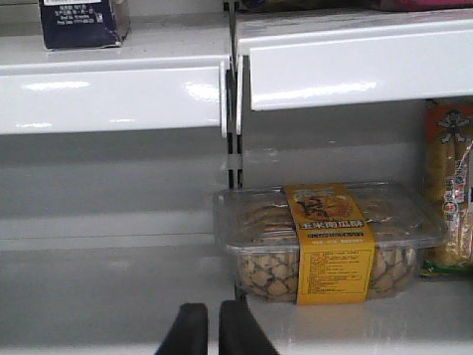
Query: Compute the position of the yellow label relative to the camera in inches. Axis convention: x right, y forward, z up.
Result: 4.9, 19.2, -1.2
